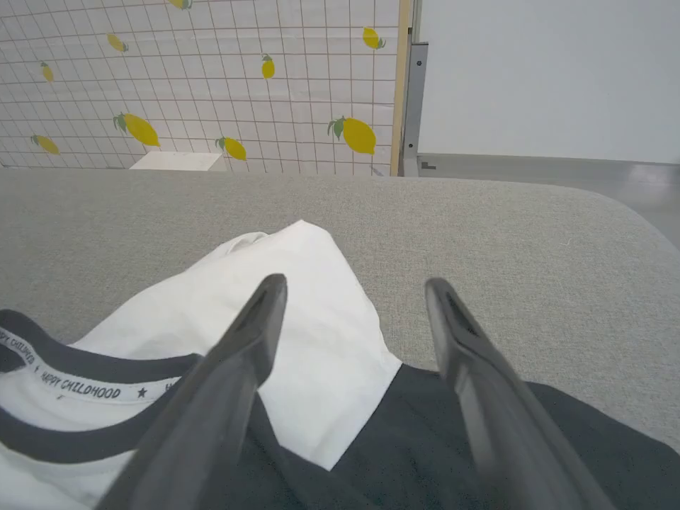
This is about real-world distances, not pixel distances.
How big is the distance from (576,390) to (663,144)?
3.390 feet

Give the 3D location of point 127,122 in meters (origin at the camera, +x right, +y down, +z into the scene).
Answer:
(-0.546, -0.342, 0.892)

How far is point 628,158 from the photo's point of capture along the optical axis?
91.4cm

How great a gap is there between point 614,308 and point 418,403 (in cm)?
17.4

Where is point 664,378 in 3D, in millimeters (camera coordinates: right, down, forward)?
(206, 79, 213)

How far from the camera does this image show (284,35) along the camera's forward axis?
0.701 metres

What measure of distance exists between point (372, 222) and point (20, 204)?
379 millimetres

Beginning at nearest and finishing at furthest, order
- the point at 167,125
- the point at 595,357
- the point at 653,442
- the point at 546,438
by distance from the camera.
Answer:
the point at 546,438 < the point at 653,442 < the point at 595,357 < the point at 167,125

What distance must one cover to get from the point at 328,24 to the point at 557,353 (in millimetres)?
702

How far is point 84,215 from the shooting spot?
0.346m

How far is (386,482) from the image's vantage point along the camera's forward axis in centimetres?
16.8

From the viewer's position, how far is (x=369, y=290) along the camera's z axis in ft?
0.868

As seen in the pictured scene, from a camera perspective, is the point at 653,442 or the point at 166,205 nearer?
the point at 653,442

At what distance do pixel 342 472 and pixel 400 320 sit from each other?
10.4 centimetres

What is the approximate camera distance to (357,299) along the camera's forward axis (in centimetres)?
24.4

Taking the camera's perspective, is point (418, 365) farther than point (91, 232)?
No

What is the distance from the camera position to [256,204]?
35.6 cm

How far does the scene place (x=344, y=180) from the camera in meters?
0.391

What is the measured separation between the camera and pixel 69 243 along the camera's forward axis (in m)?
0.312

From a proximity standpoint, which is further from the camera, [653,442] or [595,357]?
[595,357]

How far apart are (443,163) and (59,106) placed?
3.408 ft

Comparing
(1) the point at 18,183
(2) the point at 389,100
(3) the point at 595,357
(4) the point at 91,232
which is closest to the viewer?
(3) the point at 595,357

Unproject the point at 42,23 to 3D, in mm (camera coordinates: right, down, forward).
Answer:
(-669, -521, 750)
